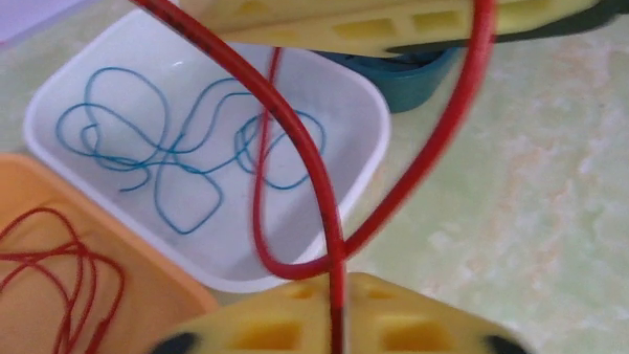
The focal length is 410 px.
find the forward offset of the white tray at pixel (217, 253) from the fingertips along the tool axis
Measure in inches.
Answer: Approx. 5.6 inches.
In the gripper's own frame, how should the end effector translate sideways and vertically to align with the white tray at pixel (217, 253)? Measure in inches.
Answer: Shift 3.4 inches to the left and 5.4 inches down.
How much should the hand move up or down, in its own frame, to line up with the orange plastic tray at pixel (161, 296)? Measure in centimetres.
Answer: Move the gripper 15.5 centimetres down.
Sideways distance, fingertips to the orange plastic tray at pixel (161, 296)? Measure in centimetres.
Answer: 12.0 centimetres to the left or so.
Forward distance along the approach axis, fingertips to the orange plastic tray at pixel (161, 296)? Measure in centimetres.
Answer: 11.8 centimetres from the fingertips.
